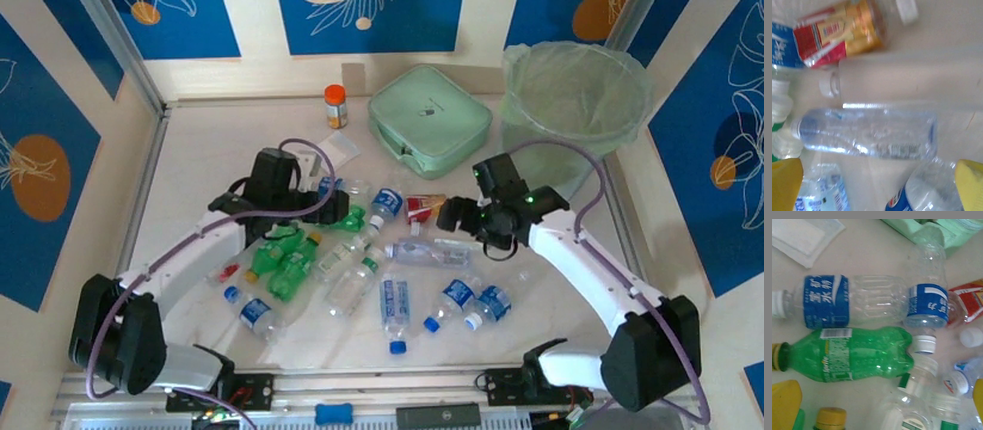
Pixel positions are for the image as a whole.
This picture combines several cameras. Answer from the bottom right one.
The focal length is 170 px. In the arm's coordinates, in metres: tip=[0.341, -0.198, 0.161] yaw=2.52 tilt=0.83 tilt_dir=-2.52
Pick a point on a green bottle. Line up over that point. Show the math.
Green bottle: at (844, 355)
Where the gripper would land: (850, 384)
Error right in the image ≈ -0.015 m
Error up in the image ≈ 0.028 m
Image right, in the arm's axes = (cos(yaw), sin(yaw)) = (cos(2.52), sin(2.52)) = (-0.813, 0.582)
Image up, in the arm's axes = (-sin(yaw), cos(yaw)) = (-0.582, -0.813)
Move = error right × image right + error up × image up = -0.015 × (-0.813, 0.582) + 0.028 × (-0.582, -0.813) = (-0.004, -0.031) m
Goal = tip + move = (0.341, -0.198) + (-0.004, -0.031) = (0.337, -0.229) m
Distance to move = √((-0.004)² + (-0.031)²) = 0.031 m
Lined up before moving (within 0.02 m)? 0.031 ≥ 0.02, so no
